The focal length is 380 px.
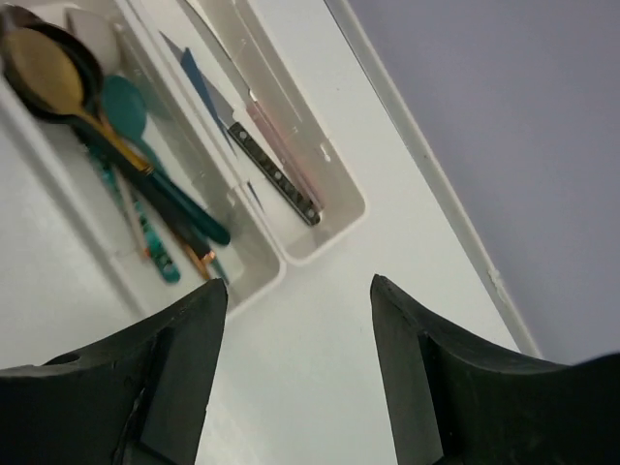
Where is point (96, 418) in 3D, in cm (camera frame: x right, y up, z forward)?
(-3.5, -3.0, 6.1)

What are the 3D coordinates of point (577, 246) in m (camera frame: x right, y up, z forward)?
(0.299, -0.013, 0.426)

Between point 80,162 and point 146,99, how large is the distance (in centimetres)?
6.7

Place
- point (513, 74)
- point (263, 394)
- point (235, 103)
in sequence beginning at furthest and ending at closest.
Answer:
point (513, 74)
point (235, 103)
point (263, 394)

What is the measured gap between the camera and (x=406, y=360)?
0.10 m

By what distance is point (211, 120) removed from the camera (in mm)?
274

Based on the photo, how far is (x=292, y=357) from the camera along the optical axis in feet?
1.11

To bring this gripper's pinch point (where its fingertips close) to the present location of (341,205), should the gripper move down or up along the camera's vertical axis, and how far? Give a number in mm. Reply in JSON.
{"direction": "up", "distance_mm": 45}

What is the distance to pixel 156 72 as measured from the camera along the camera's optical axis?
261mm

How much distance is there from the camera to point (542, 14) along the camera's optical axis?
0.34 meters

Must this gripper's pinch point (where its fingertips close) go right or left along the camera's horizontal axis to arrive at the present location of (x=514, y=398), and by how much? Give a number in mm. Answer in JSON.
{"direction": "right", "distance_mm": 30}

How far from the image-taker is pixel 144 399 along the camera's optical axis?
0.255ft

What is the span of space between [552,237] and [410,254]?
174mm

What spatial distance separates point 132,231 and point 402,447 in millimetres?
251

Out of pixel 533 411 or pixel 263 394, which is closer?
pixel 533 411

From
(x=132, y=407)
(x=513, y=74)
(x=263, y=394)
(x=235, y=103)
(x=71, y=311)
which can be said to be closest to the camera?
(x=132, y=407)

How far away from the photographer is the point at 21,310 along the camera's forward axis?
250 millimetres

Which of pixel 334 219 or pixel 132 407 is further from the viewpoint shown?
pixel 334 219

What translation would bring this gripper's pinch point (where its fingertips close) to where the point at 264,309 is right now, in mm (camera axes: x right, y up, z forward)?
(-36, -45, 184)

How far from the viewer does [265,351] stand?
327 millimetres

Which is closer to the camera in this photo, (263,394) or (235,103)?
(263,394)

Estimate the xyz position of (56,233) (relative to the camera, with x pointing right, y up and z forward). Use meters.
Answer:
(-0.180, 0.001, 0.268)

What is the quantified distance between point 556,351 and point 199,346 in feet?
1.85

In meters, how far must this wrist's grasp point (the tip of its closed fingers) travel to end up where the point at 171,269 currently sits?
0.18

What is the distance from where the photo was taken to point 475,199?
1.619 feet

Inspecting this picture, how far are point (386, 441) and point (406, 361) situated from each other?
324 millimetres

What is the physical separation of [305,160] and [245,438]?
240 millimetres
